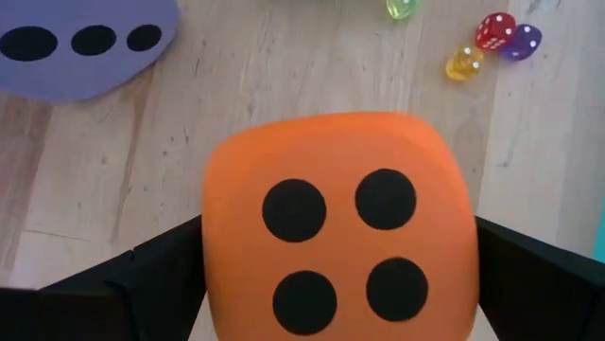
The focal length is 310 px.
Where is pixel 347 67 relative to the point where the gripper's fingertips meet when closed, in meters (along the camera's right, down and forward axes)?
(0.013, -0.076, 0.059)

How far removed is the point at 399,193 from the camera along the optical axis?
81mm

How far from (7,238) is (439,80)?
243 millimetres

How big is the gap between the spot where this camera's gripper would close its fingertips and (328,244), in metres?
0.029

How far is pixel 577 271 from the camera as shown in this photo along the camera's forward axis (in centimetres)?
6.3

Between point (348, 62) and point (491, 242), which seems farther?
point (348, 62)

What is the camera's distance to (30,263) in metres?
0.155

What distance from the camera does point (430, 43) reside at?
0.171 meters

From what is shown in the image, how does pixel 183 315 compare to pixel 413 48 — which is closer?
pixel 183 315

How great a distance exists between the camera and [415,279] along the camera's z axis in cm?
7.9

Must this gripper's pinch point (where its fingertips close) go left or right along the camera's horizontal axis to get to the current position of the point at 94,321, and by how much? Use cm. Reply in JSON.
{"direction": "left", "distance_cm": 4.7}

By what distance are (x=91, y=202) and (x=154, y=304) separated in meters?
0.119

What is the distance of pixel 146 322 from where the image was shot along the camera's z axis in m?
0.066

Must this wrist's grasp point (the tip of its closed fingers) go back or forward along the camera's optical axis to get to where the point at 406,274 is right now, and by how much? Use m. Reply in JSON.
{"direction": "back", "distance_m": 0.031}

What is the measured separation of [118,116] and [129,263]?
0.121 metres

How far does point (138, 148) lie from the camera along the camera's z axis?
16.1 centimetres

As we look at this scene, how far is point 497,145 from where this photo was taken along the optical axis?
0.171 metres

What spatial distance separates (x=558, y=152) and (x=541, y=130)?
0.016 metres

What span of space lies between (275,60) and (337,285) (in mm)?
127

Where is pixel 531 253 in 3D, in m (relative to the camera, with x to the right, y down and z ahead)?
(0.055, 0.020, 0.073)

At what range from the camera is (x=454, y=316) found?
0.079 meters

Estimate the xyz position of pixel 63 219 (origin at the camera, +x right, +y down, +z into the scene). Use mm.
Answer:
(-125, 25, 157)

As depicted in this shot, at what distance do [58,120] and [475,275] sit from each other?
0.652 ft

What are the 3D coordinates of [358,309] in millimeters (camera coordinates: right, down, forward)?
(14, 35, 78)
